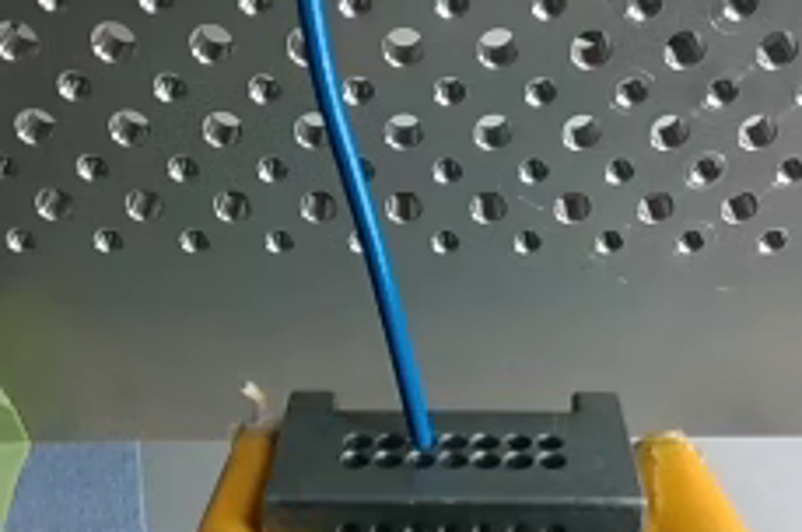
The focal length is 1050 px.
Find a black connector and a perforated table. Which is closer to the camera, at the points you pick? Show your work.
Black connector: at (450, 470), depth ≈ 11.9 cm
Perforated table: at (789, 120), depth ≈ 23.9 cm
Comparison: 11.9 < 23.9
Answer: black connector
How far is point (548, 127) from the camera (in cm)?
23.7
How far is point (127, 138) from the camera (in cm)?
23.7
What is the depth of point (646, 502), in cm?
11.7
